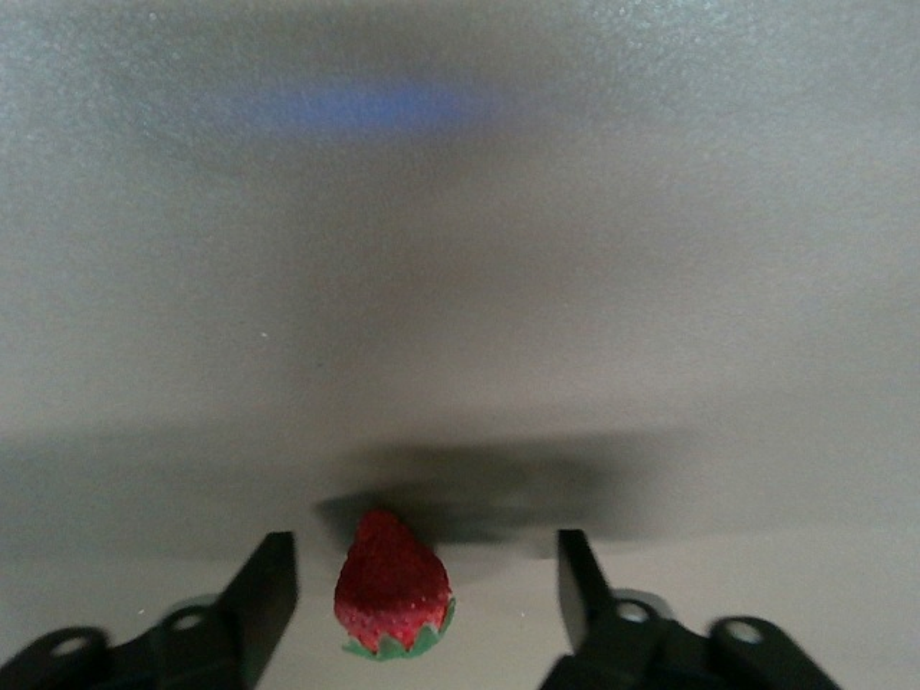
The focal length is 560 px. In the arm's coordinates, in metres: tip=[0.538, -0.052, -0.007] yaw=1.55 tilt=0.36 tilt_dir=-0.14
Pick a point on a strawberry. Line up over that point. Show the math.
Strawberry: at (394, 604)
Where the gripper would land: (427, 549)
Gap right in the image ≈ -0.005 m
Gap up in the image ≈ 0.006 m (as if seen from straight overhead; perspective puts the point's pixel below the landing spot)
Image right, in the arm's axes = (cos(yaw), sin(yaw)) = (cos(1.55), sin(1.55)) = (0.021, 1.000)
Image up, in the arm's axes = (-sin(yaw), cos(yaw)) = (-1.000, 0.021)
Move = gap right × image right + gap up × image up = -0.005 × (0.021, 1.000) + 0.006 × (-1.000, 0.021) = (-0.006, -0.005) m
New position = tip + move = (0.538, -0.052) + (-0.006, -0.005) = (0.532, -0.057) m
Length of the move = √((-0.006)² + (-0.005)²) = 0.008 m
Lined up already (within 0.02 m)? 0.008 < 0.02, so yes
